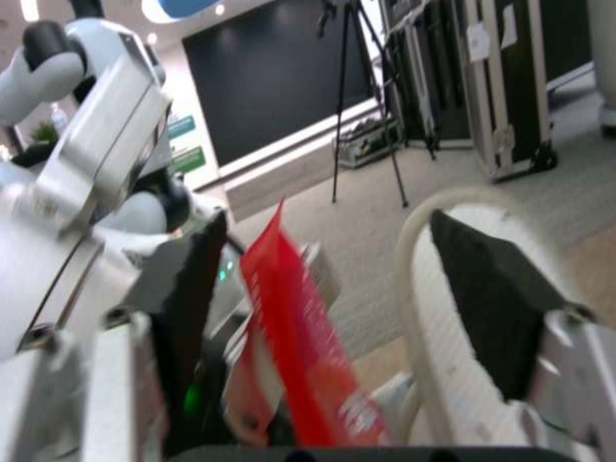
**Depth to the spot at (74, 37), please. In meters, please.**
The camera is 0.791 m from the spot at (74, 37).

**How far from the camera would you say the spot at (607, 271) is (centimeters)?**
72.6 cm, roughly.

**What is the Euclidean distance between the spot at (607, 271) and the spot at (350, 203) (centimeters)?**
That's roughly 132.1 cm.

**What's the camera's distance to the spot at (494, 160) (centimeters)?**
Approximately 135.4 cm.

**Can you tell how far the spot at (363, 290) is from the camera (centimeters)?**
103.5 cm from the camera.

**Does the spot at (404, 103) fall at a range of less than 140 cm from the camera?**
nope

